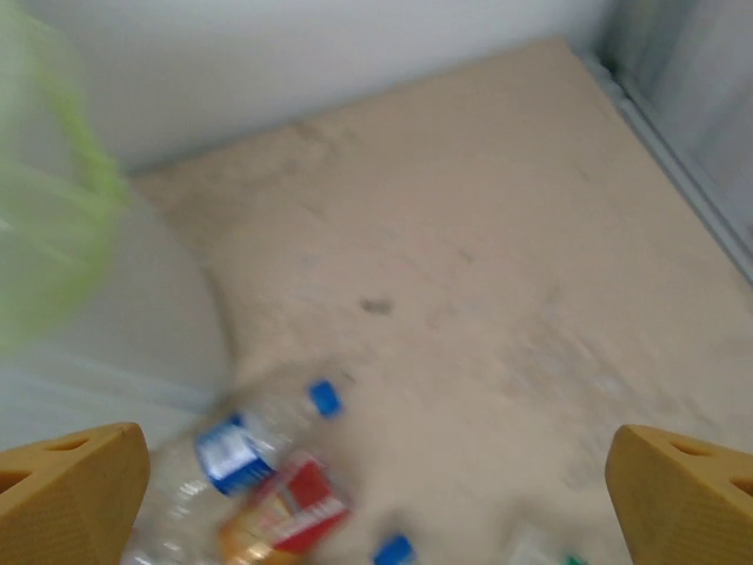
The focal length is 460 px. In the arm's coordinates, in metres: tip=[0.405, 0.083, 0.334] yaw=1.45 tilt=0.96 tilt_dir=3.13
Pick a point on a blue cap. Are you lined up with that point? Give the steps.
Blue cap: pixel (322, 393)
Spot straight below the gripper: (438, 504)
Error right in the picture ≈ -0.087 m
Error up in the picture ≈ 0.079 m
Picture right, in the arm's axes = (cos(yaw), sin(yaw)) = (cos(1.45), sin(1.45)) = (0.121, 0.993)
Picture up, in the arm's axes = (-sin(yaw), cos(yaw)) = (-0.993, 0.121)
Move = error right × picture right + error up × picture up = -0.087 × (0.121, 0.993) + 0.079 × (-0.993, 0.121) = (-0.089, -0.077) m
Goal = tip + move = (0.405, 0.083) + (-0.089, -0.077) = (0.316, 0.006) m
Distance to move = √((-0.089)² + (-0.077)²) = 0.118 m
Lined up (within 0.02 m)? 0.118 ≥ 0.02, so no
